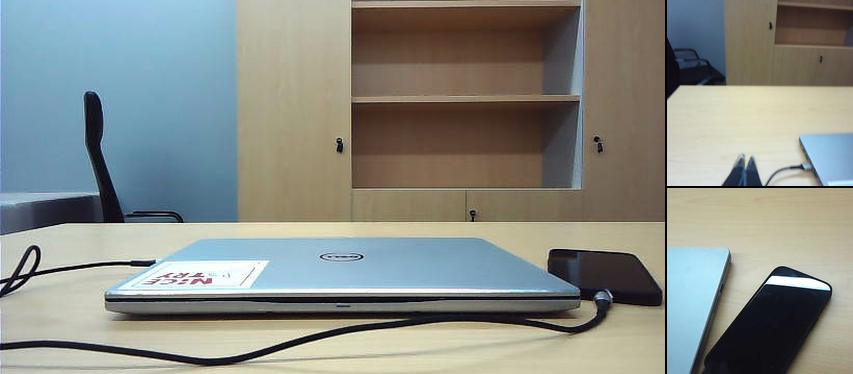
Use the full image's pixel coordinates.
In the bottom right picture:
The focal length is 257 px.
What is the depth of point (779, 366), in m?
0.259
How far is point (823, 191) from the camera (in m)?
0.461
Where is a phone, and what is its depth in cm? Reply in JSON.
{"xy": [779, 325], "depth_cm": 28.8}
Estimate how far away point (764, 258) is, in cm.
37.7
